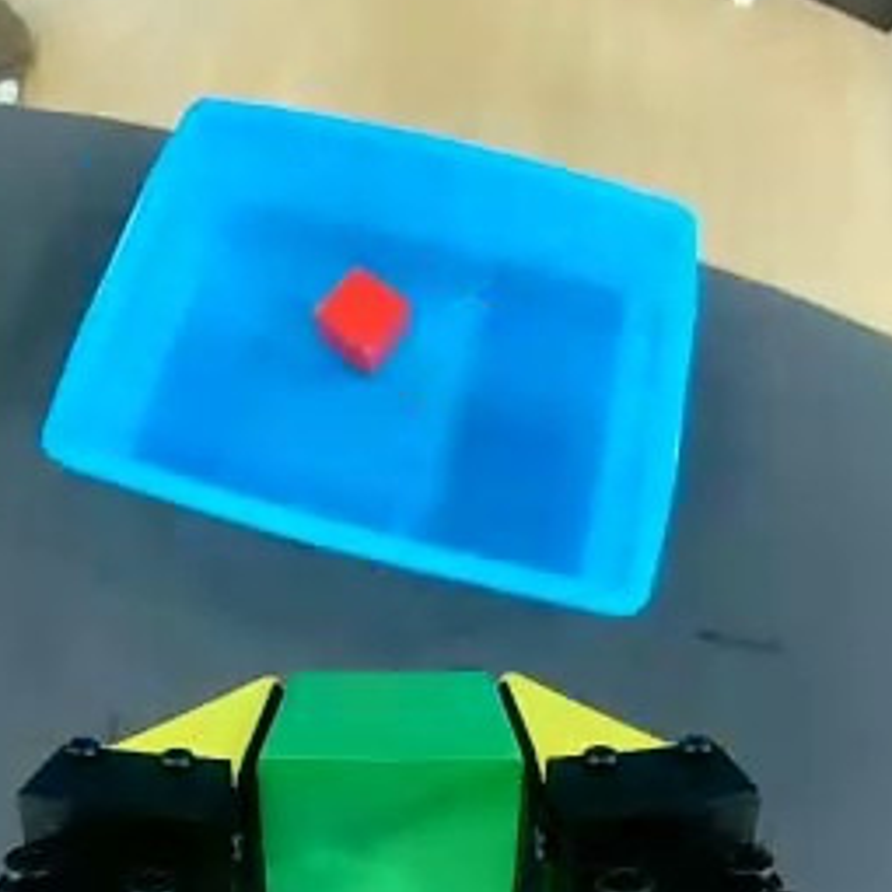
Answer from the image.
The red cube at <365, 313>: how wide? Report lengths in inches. 1.5in
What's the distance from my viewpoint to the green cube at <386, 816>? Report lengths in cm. 8.7cm
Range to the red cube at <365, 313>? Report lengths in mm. 308mm
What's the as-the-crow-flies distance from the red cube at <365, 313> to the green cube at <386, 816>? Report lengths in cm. 24.2cm
